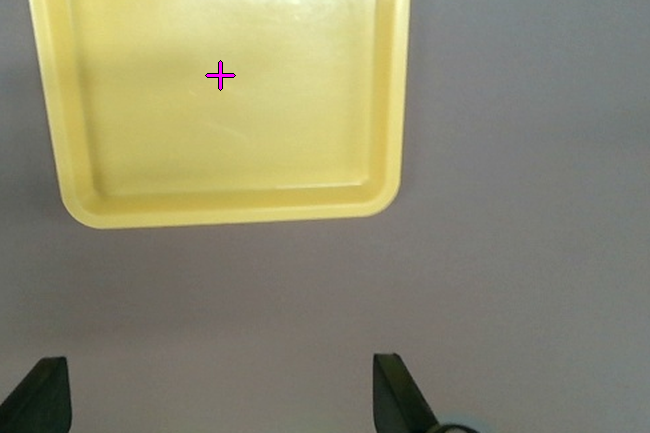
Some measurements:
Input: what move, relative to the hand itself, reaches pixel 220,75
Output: 2.0 centimetres left; 11.8 centimetres up; 34.9 centimetres forward.
